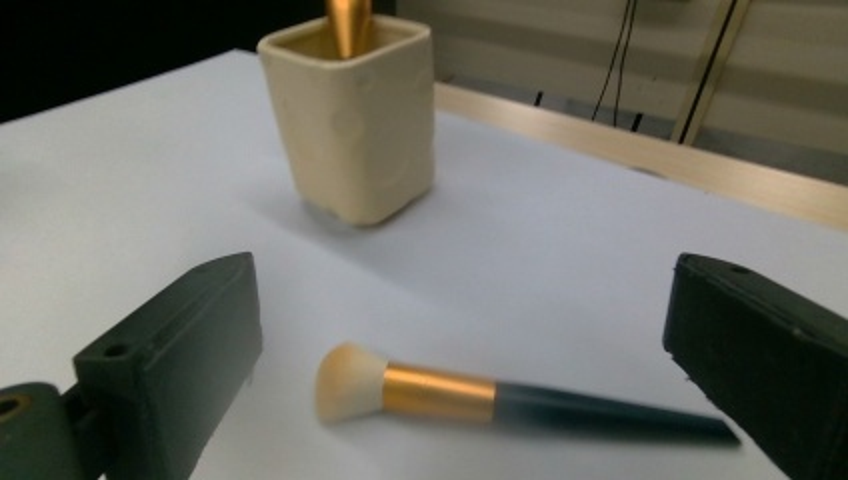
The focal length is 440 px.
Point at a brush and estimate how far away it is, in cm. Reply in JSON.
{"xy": [367, 385], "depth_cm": 17.9}
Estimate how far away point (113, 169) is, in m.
0.367
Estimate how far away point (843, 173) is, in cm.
131.8
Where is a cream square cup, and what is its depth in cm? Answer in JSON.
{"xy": [351, 105], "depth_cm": 22.6}
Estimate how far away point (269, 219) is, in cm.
30.2
